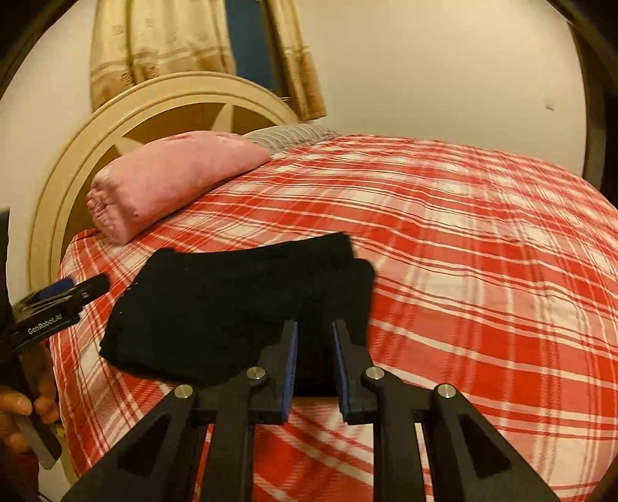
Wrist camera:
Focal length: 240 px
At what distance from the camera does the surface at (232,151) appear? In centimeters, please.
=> It's roughly 64.9 centimetres from the lens.
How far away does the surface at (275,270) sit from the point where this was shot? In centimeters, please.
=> Approximately 23.0 centimetres.
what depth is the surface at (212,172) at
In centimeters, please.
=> Depth: 59.5 centimetres.
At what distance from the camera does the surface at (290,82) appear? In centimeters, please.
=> I'd say 100.8 centimetres.
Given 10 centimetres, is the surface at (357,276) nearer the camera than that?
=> no
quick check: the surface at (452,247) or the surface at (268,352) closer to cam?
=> The surface at (268,352) is closer.
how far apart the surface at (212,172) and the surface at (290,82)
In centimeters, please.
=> Looks like 85.7 centimetres.
